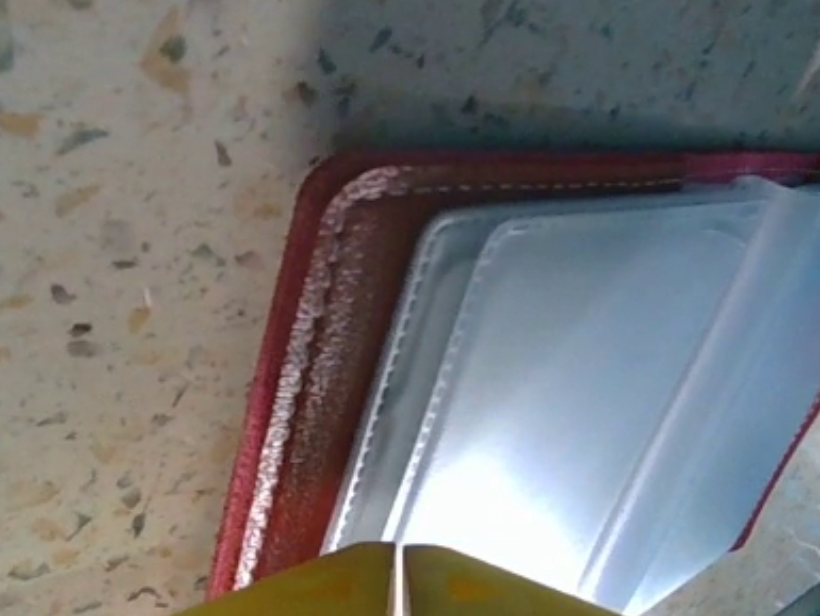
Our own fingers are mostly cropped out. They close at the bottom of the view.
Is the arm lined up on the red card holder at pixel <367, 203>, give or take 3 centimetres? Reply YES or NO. NO
